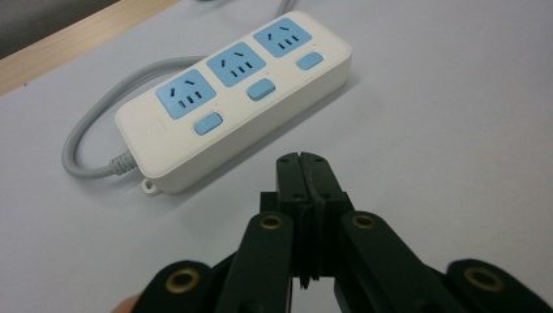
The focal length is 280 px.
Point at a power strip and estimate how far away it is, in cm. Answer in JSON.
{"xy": [210, 111], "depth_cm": 18.7}
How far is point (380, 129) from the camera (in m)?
0.204
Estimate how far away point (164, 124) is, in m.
0.185
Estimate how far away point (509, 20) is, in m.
0.250
